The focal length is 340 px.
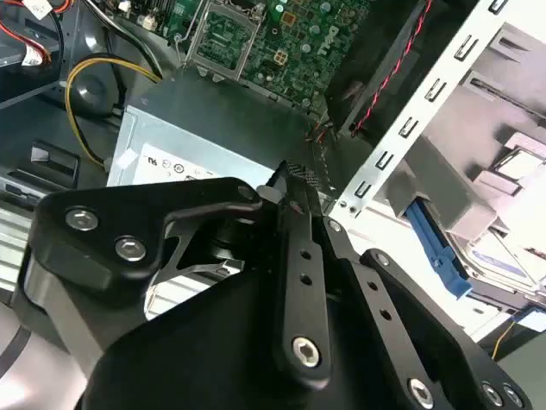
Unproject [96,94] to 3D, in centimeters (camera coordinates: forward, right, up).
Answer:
(34.4, -18.0, 11.2)

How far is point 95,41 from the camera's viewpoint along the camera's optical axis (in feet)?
1.039

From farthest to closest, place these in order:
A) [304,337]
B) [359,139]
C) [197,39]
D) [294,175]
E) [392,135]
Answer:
[197,39] > [359,139] > [392,135] > [294,175] > [304,337]

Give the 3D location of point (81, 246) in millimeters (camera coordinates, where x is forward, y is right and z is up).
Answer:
(66, -37, -8)

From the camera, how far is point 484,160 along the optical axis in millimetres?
369

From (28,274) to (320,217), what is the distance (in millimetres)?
92

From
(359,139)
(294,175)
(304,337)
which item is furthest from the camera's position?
(359,139)

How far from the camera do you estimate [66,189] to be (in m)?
0.230

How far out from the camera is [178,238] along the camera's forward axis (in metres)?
0.095

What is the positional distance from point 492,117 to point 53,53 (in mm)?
417

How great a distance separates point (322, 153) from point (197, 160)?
0.333 ft

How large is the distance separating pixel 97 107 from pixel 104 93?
17 millimetres

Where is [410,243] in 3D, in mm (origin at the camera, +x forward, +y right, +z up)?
(445, 178, -51)

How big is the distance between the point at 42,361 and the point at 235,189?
0.406 m

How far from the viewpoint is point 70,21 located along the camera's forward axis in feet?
1.001

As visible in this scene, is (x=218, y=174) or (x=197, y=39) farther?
(x=197, y=39)

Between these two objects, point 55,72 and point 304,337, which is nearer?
point 304,337

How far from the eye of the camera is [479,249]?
1.010ft

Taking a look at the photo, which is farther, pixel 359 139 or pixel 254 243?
pixel 359 139

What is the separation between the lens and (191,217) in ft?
0.306

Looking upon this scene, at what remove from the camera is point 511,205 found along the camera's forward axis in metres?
0.400

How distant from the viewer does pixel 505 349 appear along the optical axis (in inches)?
71.14

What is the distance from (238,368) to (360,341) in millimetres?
32
